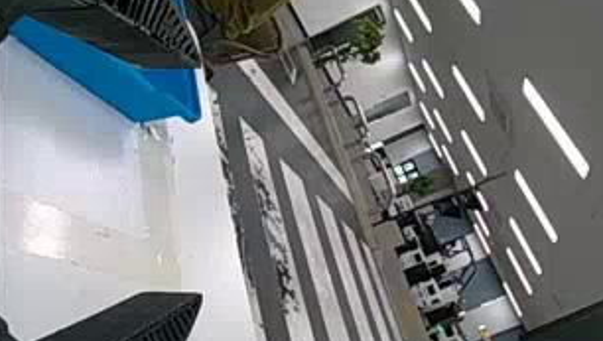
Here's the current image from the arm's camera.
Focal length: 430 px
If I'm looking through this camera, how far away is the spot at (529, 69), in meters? 4.35
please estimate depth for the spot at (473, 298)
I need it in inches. 360
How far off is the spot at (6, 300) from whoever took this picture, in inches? 13
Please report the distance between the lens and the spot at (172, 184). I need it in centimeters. 59
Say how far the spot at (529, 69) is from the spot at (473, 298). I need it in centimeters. 637
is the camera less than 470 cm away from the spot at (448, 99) no
